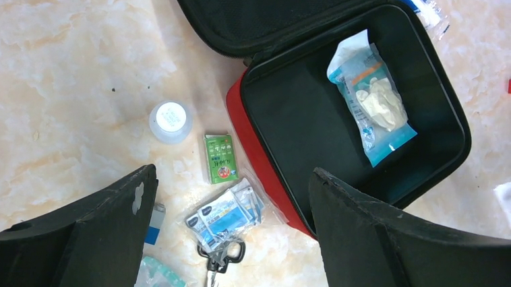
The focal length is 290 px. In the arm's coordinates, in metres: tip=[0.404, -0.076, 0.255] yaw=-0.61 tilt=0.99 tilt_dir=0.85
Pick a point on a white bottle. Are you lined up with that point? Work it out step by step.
White bottle: at (170, 116)
Where the gripper would land if lowered straight down: (197, 172)
Error right in the image ≈ -0.034 m
Error up in the image ≈ 0.053 m
Image right, in the arm's axes = (cos(yaw), sin(yaw)) = (cos(-0.61), sin(-0.61)) = (0.820, -0.573)
Image up, in the arm's axes = (-sin(yaw), cos(yaw)) = (0.573, 0.820)
Move = error right × image right + error up × image up = -0.034 × (0.820, -0.573) + 0.053 × (0.573, 0.820) = (0.002, 0.063) m
New position = tip + move = (0.404, -0.076) + (0.002, 0.063) = (0.406, -0.013) m
Distance to move = √(0.002² + 0.063²) = 0.063 m
Lined up (within 0.02 m)? 0.063 ≥ 0.02, so no
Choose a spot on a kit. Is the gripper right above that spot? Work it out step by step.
Kit: at (274, 21)
Where the gripper would land if lowered straight down: (197, 172)
Error right in the image ≈ 0.072 m
Error up in the image ≈ 0.165 m
Image right, in the arm's axes = (cos(yaw), sin(yaw)) = (cos(-0.61), sin(-0.61)) = (0.820, -0.573)
Image up, in the arm's axes = (-sin(yaw), cos(yaw)) = (0.573, 0.820)
Move = error right × image right + error up × image up = 0.072 × (0.820, -0.573) + 0.165 × (0.573, 0.820) = (0.154, 0.094) m
New position = tip + move = (0.404, -0.076) + (0.154, 0.094) = (0.558, 0.018) m
Distance to move = √(0.154² + 0.094²) = 0.180 m
Lined up (within 0.02 m)? 0.180 ≥ 0.02, so no
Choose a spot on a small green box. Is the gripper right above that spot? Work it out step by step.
Small green box: at (222, 164)
Where the gripper would land if lowered straight down: (197, 172)
Error right in the image ≈ 0.029 m
Error up in the image ≈ 0.011 m
Image right, in the arm's axes = (cos(yaw), sin(yaw)) = (cos(-0.61), sin(-0.61)) = (0.820, -0.573)
Image up, in the arm's axes = (-sin(yaw), cos(yaw)) = (0.573, 0.820)
Move = error right × image right + error up × image up = 0.029 × (0.820, -0.573) + 0.011 × (0.573, 0.820) = (0.030, -0.008) m
New position = tip + move = (0.404, -0.076) + (0.030, -0.008) = (0.434, -0.084) m
Distance to move = √(0.030² + (-0.008)²) = 0.031 m
Lined up (within 0.02 m)? 0.031 ≥ 0.02, so no
